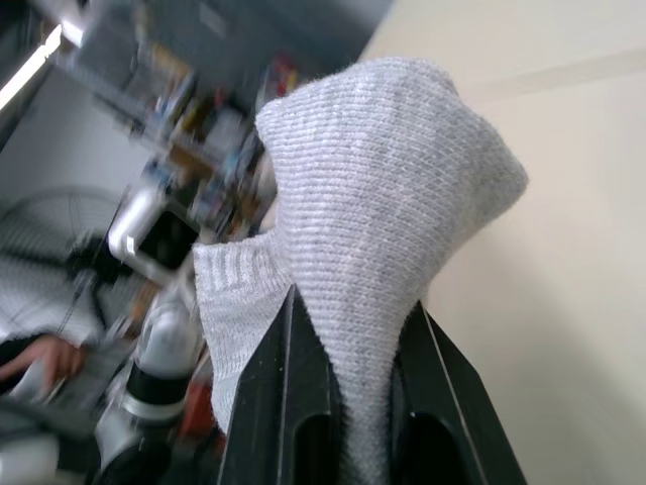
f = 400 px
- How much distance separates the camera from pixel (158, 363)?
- around 13.8in
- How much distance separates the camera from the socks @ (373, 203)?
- around 2.4in
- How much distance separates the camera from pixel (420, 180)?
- around 2.5in
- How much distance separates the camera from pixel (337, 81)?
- around 2.7in
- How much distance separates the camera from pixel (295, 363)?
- around 2.3in
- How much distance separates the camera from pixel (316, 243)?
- around 2.5in
